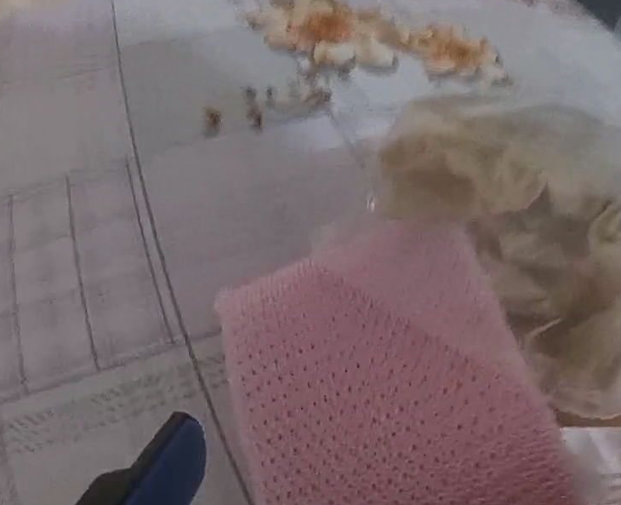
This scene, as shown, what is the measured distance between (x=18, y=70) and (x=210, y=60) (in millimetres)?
113

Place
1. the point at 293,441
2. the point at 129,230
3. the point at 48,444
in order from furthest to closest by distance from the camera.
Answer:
the point at 129,230 > the point at 48,444 > the point at 293,441

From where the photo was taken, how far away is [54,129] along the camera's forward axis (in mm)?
221

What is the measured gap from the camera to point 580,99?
283 millimetres

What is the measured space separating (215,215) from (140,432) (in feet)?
0.283

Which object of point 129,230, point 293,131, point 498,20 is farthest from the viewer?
point 498,20

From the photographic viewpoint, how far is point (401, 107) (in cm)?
25.1

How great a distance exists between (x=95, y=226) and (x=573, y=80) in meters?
0.293

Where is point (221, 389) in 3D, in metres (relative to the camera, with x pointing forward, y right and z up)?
(0.156, -0.028, -0.042)

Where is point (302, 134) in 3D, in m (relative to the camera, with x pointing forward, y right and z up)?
(0.230, -0.005, 0.053)

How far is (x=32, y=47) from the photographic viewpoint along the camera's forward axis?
0.262 m

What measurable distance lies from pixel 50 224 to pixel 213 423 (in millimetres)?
103

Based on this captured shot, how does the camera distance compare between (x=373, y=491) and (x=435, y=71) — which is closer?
(x=373, y=491)

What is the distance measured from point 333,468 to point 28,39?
11.77 inches

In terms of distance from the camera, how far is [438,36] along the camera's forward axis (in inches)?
11.94

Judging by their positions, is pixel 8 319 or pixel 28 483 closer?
pixel 28 483

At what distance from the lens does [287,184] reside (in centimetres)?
21.1

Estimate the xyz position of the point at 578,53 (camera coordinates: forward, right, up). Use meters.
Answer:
(0.324, 0.188, 0.150)

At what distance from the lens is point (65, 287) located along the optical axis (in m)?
0.172

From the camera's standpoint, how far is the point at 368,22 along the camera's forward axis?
303 millimetres

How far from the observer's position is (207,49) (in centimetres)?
26.7

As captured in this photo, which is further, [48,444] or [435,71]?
[435,71]

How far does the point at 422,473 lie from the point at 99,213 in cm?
15.3
